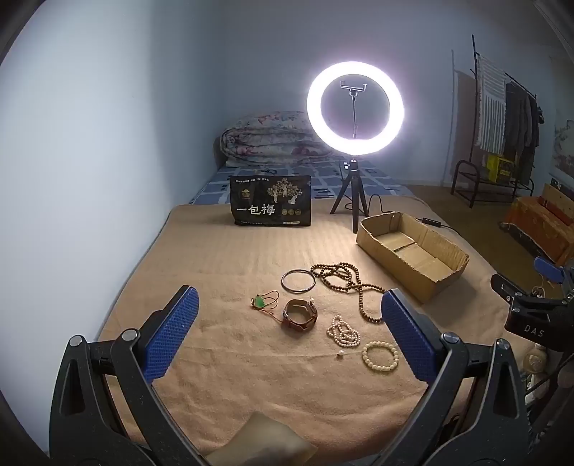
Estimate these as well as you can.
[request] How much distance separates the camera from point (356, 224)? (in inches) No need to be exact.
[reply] around 24 in
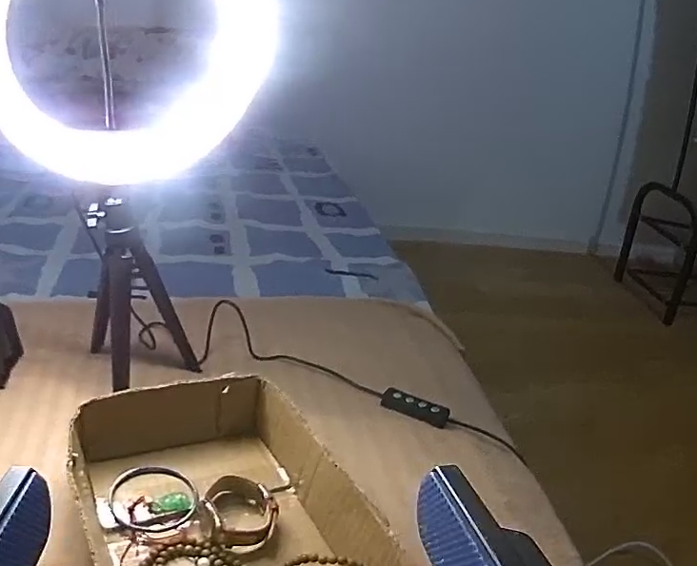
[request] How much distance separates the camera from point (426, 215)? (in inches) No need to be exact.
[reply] around 77 in
